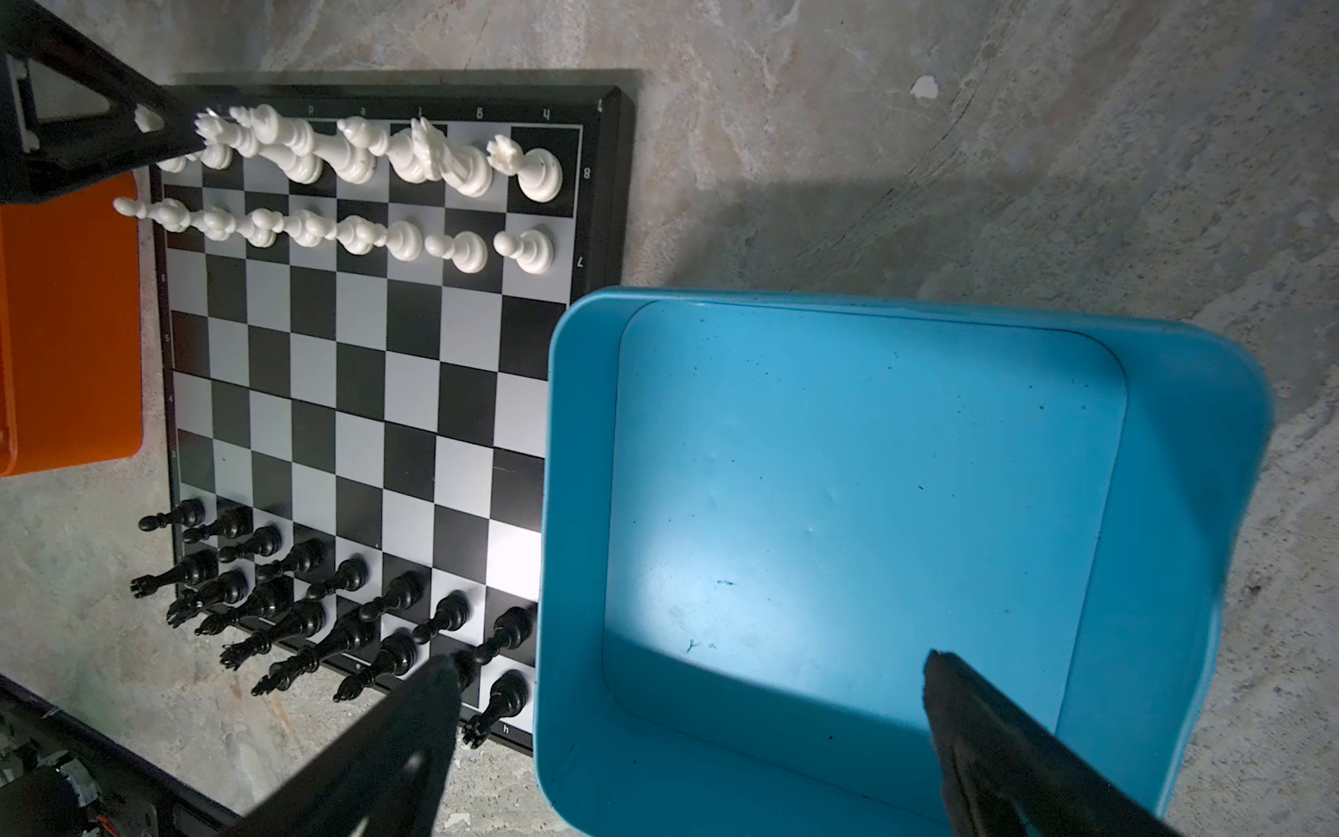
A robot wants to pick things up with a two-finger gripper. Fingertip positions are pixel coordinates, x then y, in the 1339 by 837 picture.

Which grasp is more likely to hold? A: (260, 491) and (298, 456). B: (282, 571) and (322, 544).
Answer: B

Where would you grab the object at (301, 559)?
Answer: [[277, 536], [326, 572]]

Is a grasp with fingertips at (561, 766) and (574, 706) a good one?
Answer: No

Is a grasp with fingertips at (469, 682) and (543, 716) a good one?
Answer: Yes

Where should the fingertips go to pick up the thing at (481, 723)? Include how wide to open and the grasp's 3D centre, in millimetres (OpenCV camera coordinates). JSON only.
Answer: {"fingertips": [[498, 729], [508, 670]], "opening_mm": 31, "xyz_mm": [-87, 127, 220]}

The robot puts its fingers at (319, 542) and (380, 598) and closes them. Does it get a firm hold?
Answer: Yes

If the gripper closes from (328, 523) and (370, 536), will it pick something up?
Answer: No

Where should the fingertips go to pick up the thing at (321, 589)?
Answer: [[328, 564], [368, 581]]

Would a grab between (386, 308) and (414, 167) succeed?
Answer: No

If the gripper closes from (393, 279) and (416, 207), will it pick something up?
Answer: Yes

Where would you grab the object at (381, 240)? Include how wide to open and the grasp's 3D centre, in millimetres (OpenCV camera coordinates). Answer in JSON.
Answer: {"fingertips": [[391, 272], [416, 215]], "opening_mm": 27, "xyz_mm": [-126, -69, 207]}

